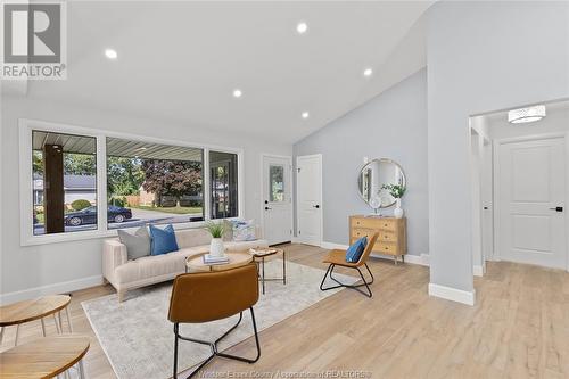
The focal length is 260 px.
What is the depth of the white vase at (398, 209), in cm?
468.2
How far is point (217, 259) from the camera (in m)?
3.089
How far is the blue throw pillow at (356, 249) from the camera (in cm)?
335.2
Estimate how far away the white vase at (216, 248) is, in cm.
314.1
